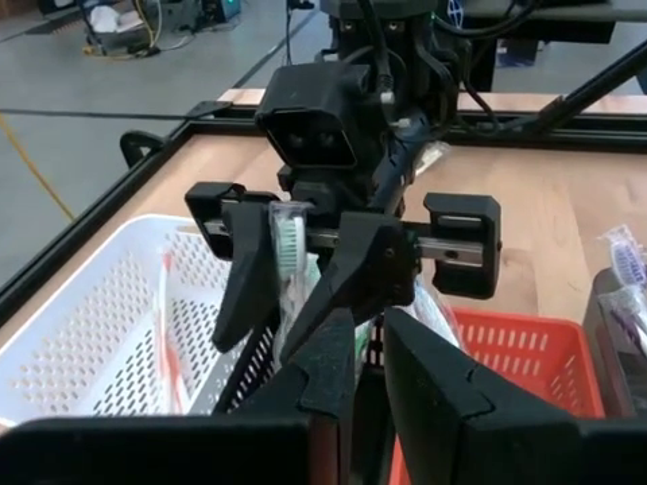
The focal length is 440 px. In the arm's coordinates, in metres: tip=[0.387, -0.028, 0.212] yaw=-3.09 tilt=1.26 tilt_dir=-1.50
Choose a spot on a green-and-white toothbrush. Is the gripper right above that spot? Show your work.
Green-and-white toothbrush: pixel (290, 249)
Going straight down, the gripper lands: below the image
Gap right in the image ~ -0.032 m
Gap up in the image ~ 0.114 m
Image right, in the arm's axes = (cos(yaw), sin(yaw)) = (cos(-3.09), sin(-3.09)) = (-0.999, -0.052)
Image up, in the arm's axes = (-sin(yaw), cos(yaw)) = (0.052, -0.999)
Move = gap right * image right + gap up * image up = -0.032 * (-0.999, -0.052) + 0.114 * (0.052, -0.999) = (0.038, -0.112) m
New position = tip + move = (0.387, -0.028) + (0.038, -0.112) = (0.425, -0.140) m
Length of the move = sqrt(0.038**2 + (-0.112)**2) = 0.118 m
Lined up (within 0.02 m)? 0.118 >= 0.02, so no
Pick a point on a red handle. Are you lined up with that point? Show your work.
Red handle: pixel (171, 361)
Going straight down, the gripper lands: below the image
Gap right in the image ~ -0.143 m
Gap up in the image ~ 0.141 m
Image right, in the arm's axes = (cos(yaw), sin(yaw)) = (cos(-3.09), sin(-3.09)) = (-0.999, -0.052)
Image up, in the arm's axes = (-sin(yaw), cos(yaw)) = (0.052, -0.999)
Move = gap right * image right + gap up * image up = -0.143 * (-0.999, -0.052) + 0.141 * (0.052, -0.999) = (0.150, -0.133) m
New position = tip + move = (0.387, -0.028) + (0.150, -0.133) = (0.537, -0.161) m
Length of the move = sqrt(0.150**2 + (-0.133)**2) = 0.200 m
Lined up (within 0.02 m)? 0.200 >= 0.02, so no
